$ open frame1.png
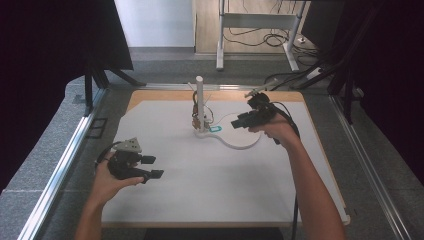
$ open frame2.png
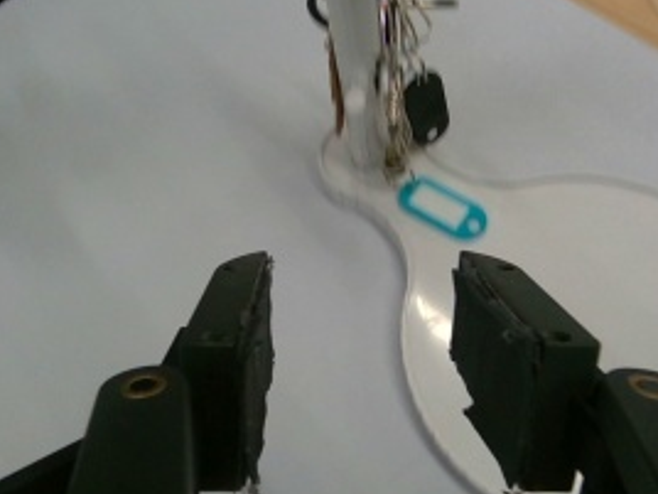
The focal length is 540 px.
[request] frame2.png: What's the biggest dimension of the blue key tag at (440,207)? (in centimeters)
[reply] 4.7 centimeters
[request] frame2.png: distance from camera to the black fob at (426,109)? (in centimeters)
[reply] 27.9 centimeters
